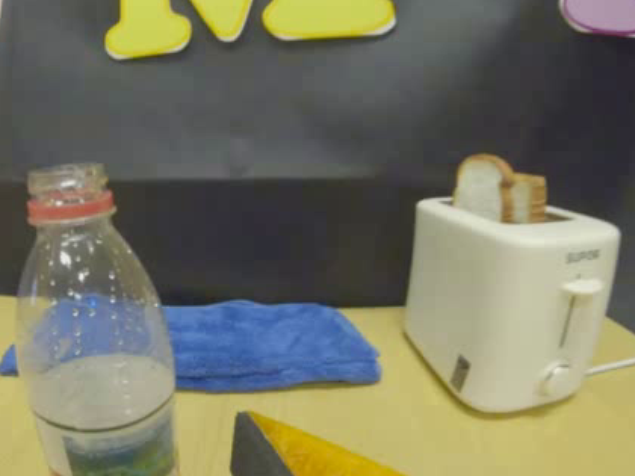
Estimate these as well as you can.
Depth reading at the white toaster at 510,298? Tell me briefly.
Approximately 36.8cm.
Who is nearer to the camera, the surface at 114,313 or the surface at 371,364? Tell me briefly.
The closer one is the surface at 114,313.
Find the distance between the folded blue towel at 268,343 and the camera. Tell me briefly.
It's 46.4cm away.
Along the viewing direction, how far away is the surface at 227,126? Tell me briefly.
Roughly 58.5cm from the viewpoint.
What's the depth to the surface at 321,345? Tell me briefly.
It's 46.7cm away.
